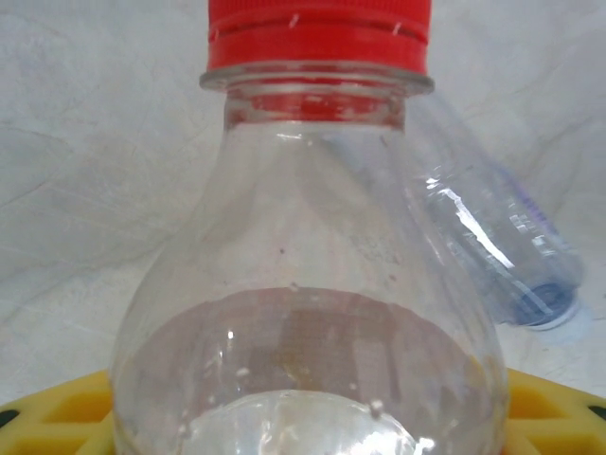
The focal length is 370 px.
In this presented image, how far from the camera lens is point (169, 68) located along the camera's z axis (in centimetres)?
19.7

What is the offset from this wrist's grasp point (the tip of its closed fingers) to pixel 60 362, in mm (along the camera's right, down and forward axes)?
(-110, 26, 76)

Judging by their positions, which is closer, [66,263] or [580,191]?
[66,263]

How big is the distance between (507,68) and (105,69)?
25.4 centimetres

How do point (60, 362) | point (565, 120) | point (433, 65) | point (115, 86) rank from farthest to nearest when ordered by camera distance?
point (565, 120) → point (433, 65) → point (115, 86) → point (60, 362)

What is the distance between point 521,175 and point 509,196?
0.084 meters

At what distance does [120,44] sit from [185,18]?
0.037 meters

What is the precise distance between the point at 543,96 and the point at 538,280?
0.499 ft

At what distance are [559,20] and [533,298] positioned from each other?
0.221m

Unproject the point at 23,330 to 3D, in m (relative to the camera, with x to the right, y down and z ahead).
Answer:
(-0.124, 0.046, 0.167)

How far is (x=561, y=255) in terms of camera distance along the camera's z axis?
0.180 meters

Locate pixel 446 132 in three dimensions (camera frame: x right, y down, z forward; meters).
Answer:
(0.094, -0.061, 0.235)

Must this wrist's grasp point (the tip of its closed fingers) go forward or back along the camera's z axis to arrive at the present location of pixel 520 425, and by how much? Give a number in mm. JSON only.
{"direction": "back", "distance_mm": 35}

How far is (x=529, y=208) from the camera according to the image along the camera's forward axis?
177mm

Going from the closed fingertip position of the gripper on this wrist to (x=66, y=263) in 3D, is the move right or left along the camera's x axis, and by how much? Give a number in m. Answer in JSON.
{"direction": "left", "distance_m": 0.110}

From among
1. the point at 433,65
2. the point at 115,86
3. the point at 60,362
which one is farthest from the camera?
the point at 433,65

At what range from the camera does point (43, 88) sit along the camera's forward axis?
18.1 cm

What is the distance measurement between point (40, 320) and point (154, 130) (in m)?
0.106

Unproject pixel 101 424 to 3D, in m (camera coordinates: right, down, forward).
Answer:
(-0.032, 0.032, 0.059)

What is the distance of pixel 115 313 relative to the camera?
17.7cm

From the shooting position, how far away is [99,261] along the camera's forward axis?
17.8 cm

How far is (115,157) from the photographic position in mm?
185

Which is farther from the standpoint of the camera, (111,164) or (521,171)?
(521,171)

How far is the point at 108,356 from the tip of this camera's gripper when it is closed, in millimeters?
124

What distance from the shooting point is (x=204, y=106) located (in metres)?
0.200

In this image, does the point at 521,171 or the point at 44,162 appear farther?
the point at 521,171

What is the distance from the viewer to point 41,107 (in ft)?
0.590
